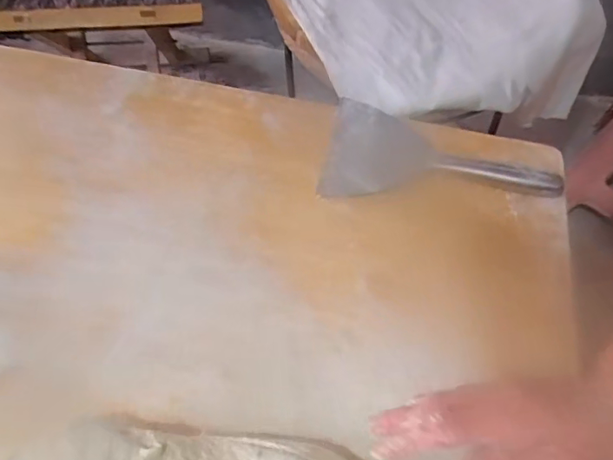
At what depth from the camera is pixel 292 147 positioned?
537 mm

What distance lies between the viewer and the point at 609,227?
39.88 inches

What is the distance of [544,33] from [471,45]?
0.345 ft

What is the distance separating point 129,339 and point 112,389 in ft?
0.125

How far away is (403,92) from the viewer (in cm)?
64.3

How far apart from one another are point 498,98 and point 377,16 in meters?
0.183

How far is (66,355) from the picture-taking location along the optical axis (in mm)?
406

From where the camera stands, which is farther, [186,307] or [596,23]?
[596,23]

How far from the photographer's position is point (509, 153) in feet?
1.766

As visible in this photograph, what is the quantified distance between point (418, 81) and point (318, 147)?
18.7 centimetres

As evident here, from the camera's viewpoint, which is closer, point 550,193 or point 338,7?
point 550,193

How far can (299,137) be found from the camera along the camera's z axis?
0.541 meters

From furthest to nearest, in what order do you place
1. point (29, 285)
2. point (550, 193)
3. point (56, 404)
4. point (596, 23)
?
1. point (596, 23)
2. point (550, 193)
3. point (29, 285)
4. point (56, 404)

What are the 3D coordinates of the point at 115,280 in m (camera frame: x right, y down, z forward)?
(-0.153, 0.041, 0.438)

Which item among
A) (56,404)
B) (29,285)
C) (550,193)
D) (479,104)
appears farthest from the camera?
(479,104)

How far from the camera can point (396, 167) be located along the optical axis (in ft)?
1.767

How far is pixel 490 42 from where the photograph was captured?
2.280 feet

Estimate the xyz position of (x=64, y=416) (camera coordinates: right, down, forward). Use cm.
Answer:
(-17.1, 13.2, 38.7)

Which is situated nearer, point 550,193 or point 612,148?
point 550,193

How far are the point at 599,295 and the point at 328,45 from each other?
681mm

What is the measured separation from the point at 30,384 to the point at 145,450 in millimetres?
117

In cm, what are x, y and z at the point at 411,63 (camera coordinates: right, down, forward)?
(12.8, -20.2, 66.5)

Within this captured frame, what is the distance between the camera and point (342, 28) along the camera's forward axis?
679mm
